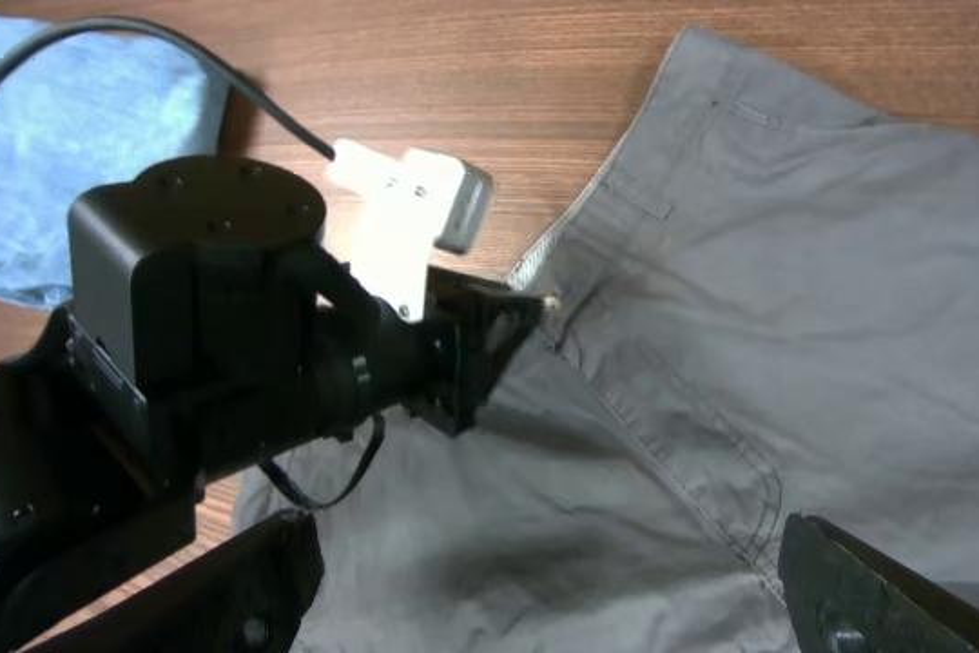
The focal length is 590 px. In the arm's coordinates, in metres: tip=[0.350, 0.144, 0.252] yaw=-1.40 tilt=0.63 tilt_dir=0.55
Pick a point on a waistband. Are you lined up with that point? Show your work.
Waistband: pixel (582, 225)
Where the gripper would land if lowered straight down: (667, 451)
Error right in the image: about -0.050 m
Error up in the image: about 0.141 m
Image right, in the arm's axes = (cos(yaw), sin(yaw)) = (cos(-1.40), sin(-1.40)) = (0.170, -0.985)
Image up, in the arm's axes = (-sin(yaw), cos(yaw)) = (0.985, 0.170)
Move = error right * image right + error up * image up = -0.050 * (0.170, -0.985) + 0.141 * (0.985, 0.170) = (0.130, 0.073) m
Target = tip + move = (0.350, 0.144) + (0.130, 0.073) = (0.480, 0.217) m
Length of the move = sqrt(0.130^2 + 0.073^2) = 0.149 m
Lined up (within 0.02 m)? 0.149 >= 0.02, so no
